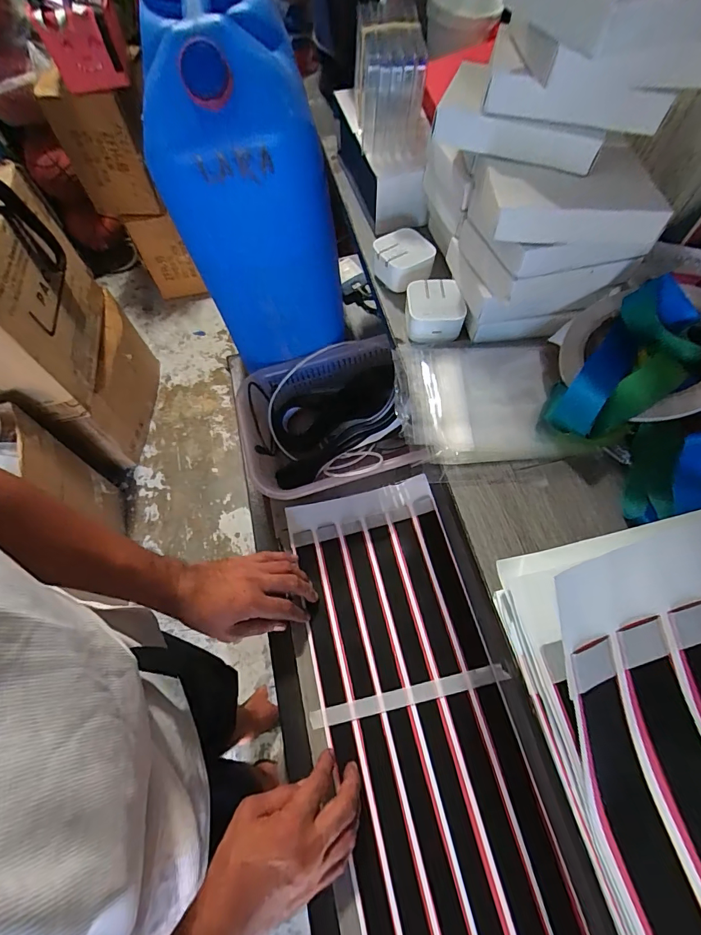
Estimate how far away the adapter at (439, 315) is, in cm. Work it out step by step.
Opposite edges: (435, 279), (435, 344)
True span ~ 5.3 cm
Span in the image = 344 - 279 = 65 px
Focal length ~ 420 px
Depth = focal length * true span / span in the image = 420 * 5.3 / 65 = 34.2 cm
